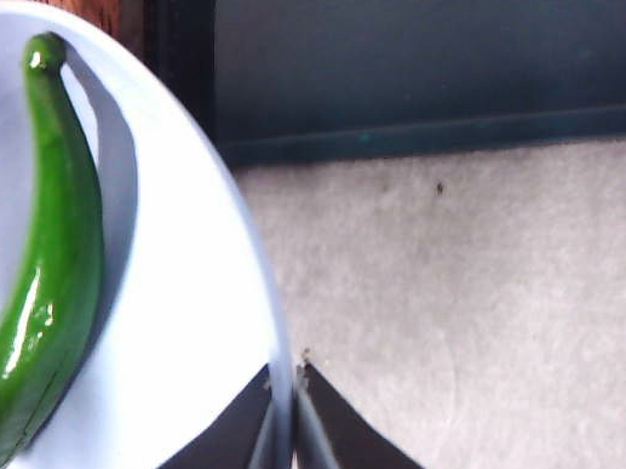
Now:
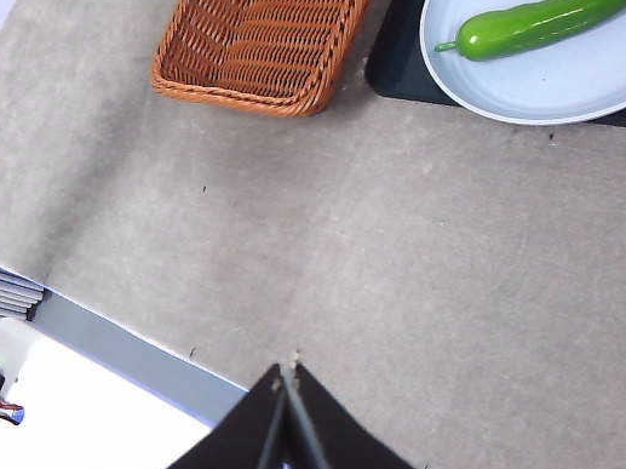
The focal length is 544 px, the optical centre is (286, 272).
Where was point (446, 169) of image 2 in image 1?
[305, 272]
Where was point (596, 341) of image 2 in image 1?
out of view
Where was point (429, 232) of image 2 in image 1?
hidden
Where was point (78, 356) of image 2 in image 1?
out of view
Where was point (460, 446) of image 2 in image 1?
out of view
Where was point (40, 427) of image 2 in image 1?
out of view
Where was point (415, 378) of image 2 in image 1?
out of view
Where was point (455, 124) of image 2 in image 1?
[295, 195]
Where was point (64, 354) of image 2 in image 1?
out of view
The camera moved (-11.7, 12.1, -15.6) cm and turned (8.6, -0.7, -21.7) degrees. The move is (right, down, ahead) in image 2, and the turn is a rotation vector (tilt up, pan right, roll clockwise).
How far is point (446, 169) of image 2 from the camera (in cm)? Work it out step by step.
In image 1: (305, 272)
Lens distortion: small
With the camera's turn undone = (305, 272) rotated by (-8.6, 0.7, 21.7) degrees = (295, 361)
Disparity in y = 361 - 169 = 192 px
Pixels from centre = 361 - 272 = 89 px
Depth = (focal length · move down - pixels from centre · move ahead) / disparity = (544 · 12.1 - 89 · (-15.6)) / 192 = (6582.4 - (-1388.4)) / 192 = 7970.8 / 192 = 41.5 cm
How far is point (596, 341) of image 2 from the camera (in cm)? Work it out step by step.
In image 1: out of view, so can't triangulate
Depth ≈ 33.9 cm
